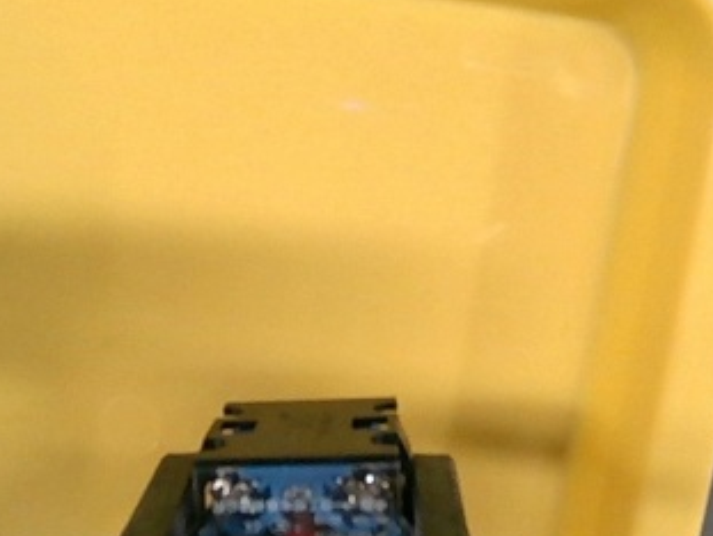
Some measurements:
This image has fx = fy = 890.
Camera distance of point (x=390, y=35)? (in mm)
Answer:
201 millimetres.
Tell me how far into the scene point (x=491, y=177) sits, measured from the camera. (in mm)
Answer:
207 millimetres.
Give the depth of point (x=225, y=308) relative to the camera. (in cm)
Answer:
21.5 centimetres.
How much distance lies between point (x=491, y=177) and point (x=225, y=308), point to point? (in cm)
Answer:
7.1 centimetres.
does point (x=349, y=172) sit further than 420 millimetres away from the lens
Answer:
No.
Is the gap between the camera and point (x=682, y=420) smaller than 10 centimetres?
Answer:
No.
